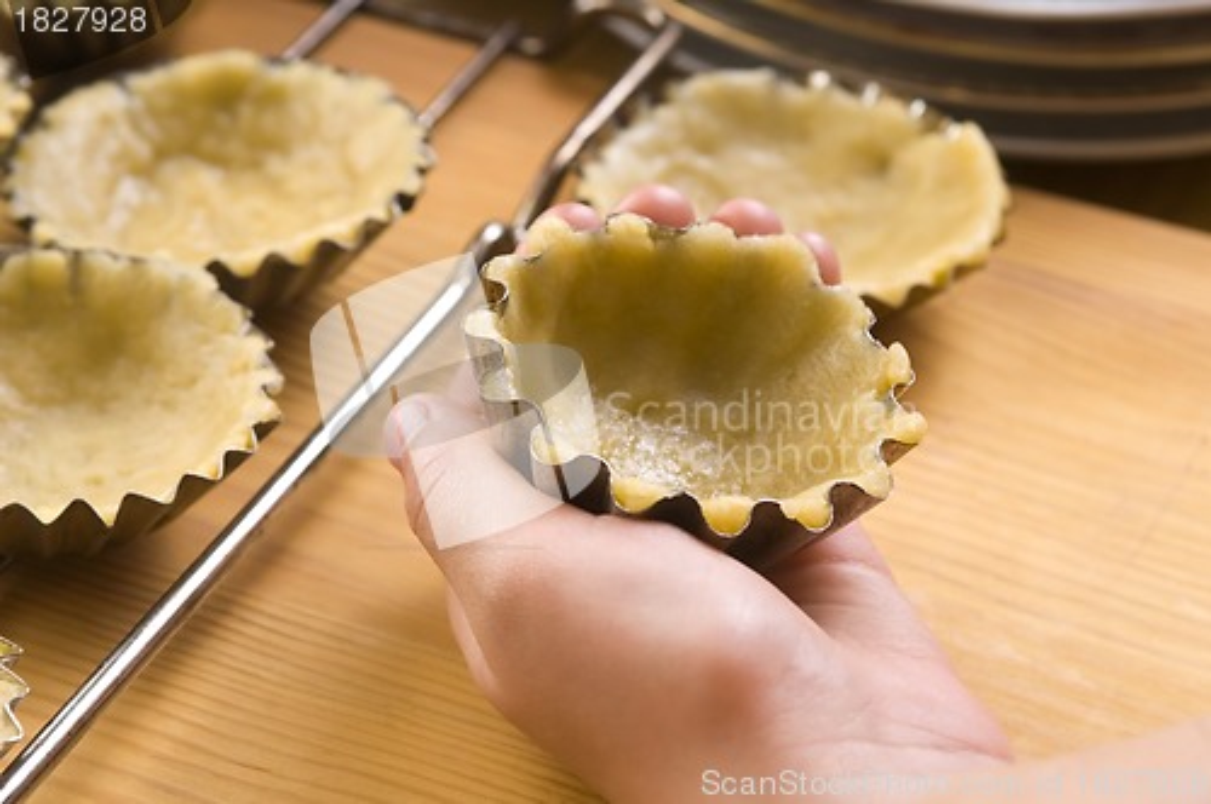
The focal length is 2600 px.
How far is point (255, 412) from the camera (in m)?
0.480
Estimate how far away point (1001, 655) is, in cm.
47.6
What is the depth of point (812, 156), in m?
0.593
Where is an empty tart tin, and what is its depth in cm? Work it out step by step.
Location: (693, 383)
Edge pixels: (480, 311), (902, 451)
Span in the image = √((902 − 480)² + (451 − 311)²) = 445 px
True span ≈ 7.8 cm
Distance from the camera = focal length × true span / span in the image = 2600 × 7.8 / 445 = 45.6 cm
